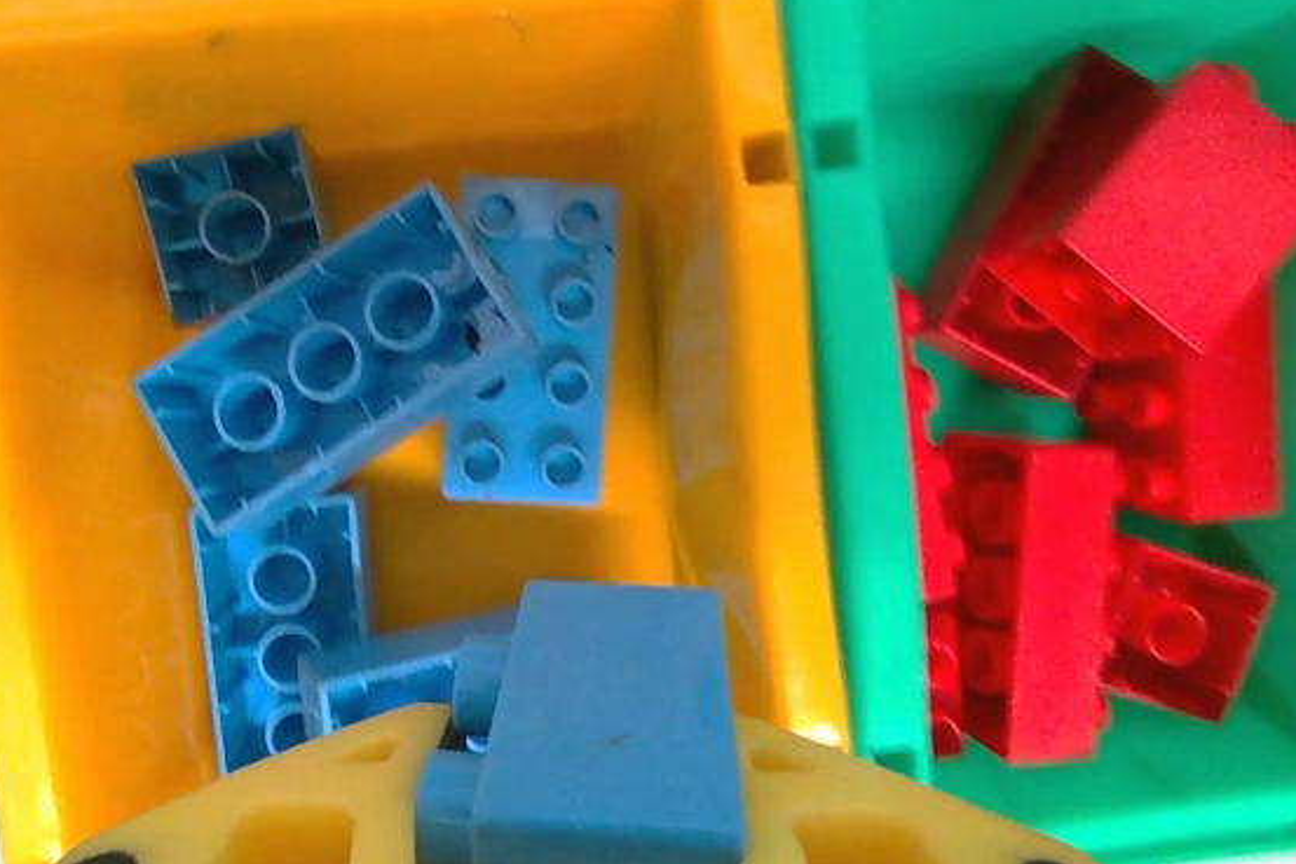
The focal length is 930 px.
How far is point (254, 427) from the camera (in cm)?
16.4
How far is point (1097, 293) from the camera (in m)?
0.170
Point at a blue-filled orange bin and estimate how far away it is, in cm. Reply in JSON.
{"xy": [308, 19], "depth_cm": 12.3}
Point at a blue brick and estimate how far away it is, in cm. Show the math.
Location: (608, 745)
Opposite edges: (423, 780), (737, 780)
Apparent size = 737 - 423 = 314 px
Actual size ~ 2.5 cm
Depth = focal length * actual size / apparent size = 930 * 2.5 / 314 = 7.4 cm
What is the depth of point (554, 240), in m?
0.180
